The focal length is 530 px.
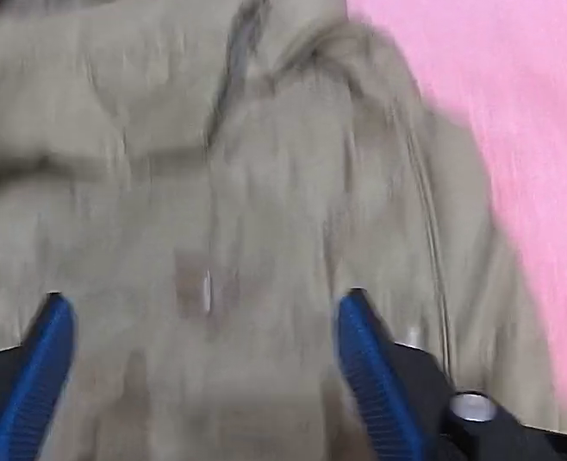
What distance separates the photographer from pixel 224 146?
0.731 feet

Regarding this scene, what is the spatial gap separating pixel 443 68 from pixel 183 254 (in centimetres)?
16.2

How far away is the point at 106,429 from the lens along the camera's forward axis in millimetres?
139

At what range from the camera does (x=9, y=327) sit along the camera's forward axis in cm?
17.0

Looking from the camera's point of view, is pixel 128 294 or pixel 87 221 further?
pixel 87 221

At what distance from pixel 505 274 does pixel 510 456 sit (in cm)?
8.6

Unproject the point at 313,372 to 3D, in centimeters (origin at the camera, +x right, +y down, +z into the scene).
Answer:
(0.9, 3.9, 14.2)

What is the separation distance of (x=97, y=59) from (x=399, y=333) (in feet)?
0.76

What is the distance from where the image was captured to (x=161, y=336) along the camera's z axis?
0.533ft

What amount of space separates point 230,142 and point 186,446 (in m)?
0.13

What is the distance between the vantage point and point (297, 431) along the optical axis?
131 millimetres

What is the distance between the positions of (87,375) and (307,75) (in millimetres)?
159

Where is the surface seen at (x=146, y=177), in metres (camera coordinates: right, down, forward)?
(-0.057, -0.022, 0.218)

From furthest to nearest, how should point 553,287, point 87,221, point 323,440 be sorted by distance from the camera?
point 87,221, point 553,287, point 323,440

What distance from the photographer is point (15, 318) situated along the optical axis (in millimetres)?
173

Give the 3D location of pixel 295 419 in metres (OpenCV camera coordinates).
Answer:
(0.004, 0.049, 0.134)

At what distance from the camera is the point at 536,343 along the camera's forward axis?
13.4cm

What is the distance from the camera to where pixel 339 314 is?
0.384ft

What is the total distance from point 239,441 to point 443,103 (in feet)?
0.58

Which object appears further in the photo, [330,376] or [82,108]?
[82,108]

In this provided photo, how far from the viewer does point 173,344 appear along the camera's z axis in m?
0.16

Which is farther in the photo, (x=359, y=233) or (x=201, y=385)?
(x=359, y=233)

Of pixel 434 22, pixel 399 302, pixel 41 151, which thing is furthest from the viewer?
pixel 434 22
